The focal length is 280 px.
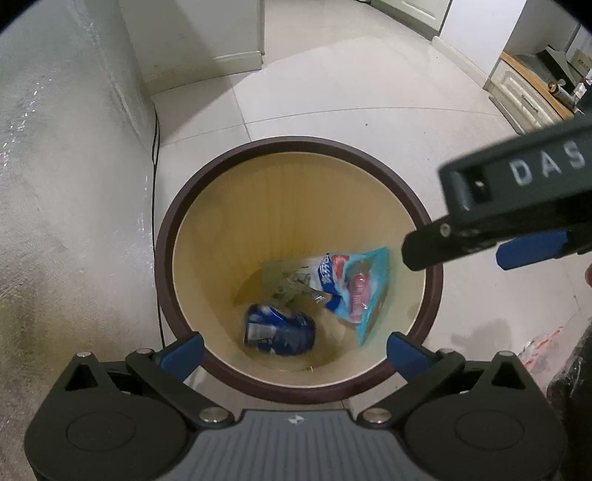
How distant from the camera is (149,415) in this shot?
0.057 metres

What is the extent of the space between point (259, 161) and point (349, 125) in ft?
1.617

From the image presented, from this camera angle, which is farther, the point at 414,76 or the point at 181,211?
the point at 414,76

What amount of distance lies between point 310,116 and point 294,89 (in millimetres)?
145

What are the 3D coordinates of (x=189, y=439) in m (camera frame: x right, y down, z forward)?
(-0.025, 0.039, 0.052)

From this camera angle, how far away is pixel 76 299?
208 mm

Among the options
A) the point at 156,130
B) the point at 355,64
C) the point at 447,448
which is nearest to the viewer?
the point at 447,448

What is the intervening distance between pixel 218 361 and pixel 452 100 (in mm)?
1129

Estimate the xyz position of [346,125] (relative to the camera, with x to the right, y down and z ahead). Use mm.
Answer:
(130, -381, 645)

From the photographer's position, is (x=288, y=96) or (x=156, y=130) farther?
(x=288, y=96)

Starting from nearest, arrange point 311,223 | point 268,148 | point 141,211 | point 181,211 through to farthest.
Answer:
1. point 181,211
2. point 268,148
3. point 311,223
4. point 141,211

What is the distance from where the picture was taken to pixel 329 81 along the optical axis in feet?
2.394

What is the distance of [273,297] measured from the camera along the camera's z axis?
1.435ft

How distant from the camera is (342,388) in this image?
16.5 cm

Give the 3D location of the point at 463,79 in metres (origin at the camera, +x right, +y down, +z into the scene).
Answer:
(0.788, -0.906, 0.893)

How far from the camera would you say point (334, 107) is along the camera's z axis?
2.205 feet

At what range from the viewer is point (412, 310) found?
0.228 m

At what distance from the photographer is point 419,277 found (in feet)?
0.771

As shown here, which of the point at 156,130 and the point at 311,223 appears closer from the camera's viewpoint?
the point at 311,223

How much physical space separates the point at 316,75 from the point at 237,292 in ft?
2.477

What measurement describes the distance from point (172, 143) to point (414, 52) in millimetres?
1199

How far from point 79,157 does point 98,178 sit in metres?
0.050

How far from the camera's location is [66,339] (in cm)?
17.9
